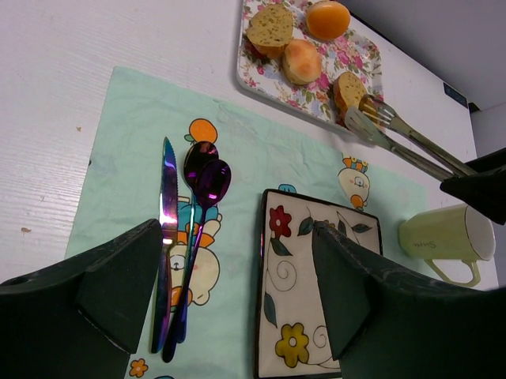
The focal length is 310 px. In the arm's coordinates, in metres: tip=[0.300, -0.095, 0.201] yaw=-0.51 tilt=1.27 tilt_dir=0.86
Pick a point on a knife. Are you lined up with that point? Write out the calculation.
Knife: pixel (168, 219)
Spot straight below the gripper: (138, 260)
Offset right in the image ≈ 0.024 m
Offset up in the image ≈ 0.045 m
Image right, in the arm's axes = (cos(yaw), sin(yaw)) = (cos(-0.51), sin(-0.51)) = (0.873, -0.488)
Image up, in the arm's axes = (-sin(yaw), cos(yaw)) = (0.488, 0.873)
Move = offset right · image right + offset up · image up = 0.024 · (0.873, -0.488) + 0.045 · (0.488, 0.873) = (0.043, 0.028) m
Target = tip + move = (0.300, -0.095) + (0.043, 0.028) = (0.343, -0.067) m
Length of the move = √(0.043² + 0.028²) = 0.051 m
Lined up (within 0.02 m)? 0.051 ≥ 0.02, so no
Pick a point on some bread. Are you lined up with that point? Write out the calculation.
Bread: pixel (269, 31)
Spot straight below the gripper: (138, 260)
Offset right in the image ≈ 0.127 m
Offset up in the image ≈ 0.310 m
Image right, in the arm's axes = (cos(yaw), sin(yaw)) = (cos(-0.51), sin(-0.51)) = (0.873, -0.488)
Image up, in the arm's axes = (-sin(yaw), cos(yaw)) = (0.488, 0.873)
Move = offset right · image right + offset up · image up = 0.127 · (0.873, -0.488) + 0.310 · (0.488, 0.873) = (0.262, 0.209) m
Target = tip + move = (0.300, -0.095) + (0.262, 0.209) = (0.562, 0.114) m
Length of the move = √(0.262² + 0.209²) = 0.335 m
Lined up (within 0.02 m)? 0.335 ≥ 0.02, so no
